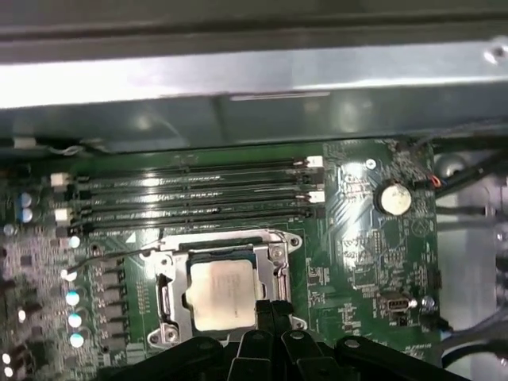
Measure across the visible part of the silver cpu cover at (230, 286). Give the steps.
Physical size ~ 8.2 cm
Opposite edges: (157, 293), (289, 282)
Apparent size = sqrt((289 - 157)**2 + (293 - 282)**2) = 132 px
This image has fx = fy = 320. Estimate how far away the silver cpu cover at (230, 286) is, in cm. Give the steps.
Depth = focal length * physical size / apparent size = 320 * 8.2 / 132 = 19.9 cm
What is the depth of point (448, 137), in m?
0.218
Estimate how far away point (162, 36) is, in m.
0.049
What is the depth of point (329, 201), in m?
0.203
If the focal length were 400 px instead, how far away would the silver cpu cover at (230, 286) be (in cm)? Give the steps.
Depth = focal length * physical size / apparent size = 400 * 8.2 / 132 = 24.8 cm
